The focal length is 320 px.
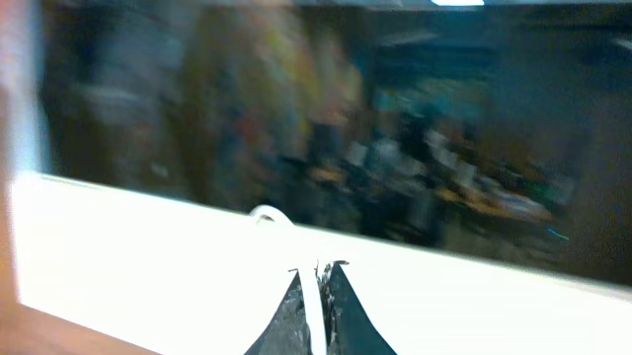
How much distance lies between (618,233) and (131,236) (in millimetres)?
959

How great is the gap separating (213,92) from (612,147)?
74.7 centimetres

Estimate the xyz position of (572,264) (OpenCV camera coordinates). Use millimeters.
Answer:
(443, 152, 542)

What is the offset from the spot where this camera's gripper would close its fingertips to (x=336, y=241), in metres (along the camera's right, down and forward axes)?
(0.044, 0.088, 0.509)

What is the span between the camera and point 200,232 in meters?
0.70

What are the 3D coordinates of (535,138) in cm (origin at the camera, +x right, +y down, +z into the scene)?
(37.7, -6.3, 53.8)

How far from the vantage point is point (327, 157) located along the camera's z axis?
0.67 metres

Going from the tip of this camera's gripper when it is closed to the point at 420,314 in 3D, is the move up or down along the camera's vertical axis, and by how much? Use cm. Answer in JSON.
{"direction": "down", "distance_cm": 21.6}

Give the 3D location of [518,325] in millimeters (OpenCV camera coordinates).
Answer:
(349, 254, 537)

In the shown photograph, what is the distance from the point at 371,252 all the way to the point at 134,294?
0.59 m

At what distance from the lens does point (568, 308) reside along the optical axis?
51.6 cm

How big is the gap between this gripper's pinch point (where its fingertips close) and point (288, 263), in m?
0.57

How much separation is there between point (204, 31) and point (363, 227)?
0.55m

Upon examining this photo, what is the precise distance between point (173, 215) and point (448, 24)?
0.67 metres

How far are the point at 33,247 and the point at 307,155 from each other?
0.80 m

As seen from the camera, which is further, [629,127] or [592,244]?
[592,244]

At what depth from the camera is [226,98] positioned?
0.71 meters

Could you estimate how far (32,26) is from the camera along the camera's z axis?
78.2cm

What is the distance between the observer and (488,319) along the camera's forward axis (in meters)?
0.55

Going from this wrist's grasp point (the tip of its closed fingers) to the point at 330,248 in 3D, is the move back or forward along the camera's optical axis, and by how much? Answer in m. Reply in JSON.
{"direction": "forward", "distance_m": 0.514}

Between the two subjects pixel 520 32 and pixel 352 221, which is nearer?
pixel 520 32

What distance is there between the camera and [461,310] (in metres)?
0.56

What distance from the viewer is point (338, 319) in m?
0.07

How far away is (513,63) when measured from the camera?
0.53 meters
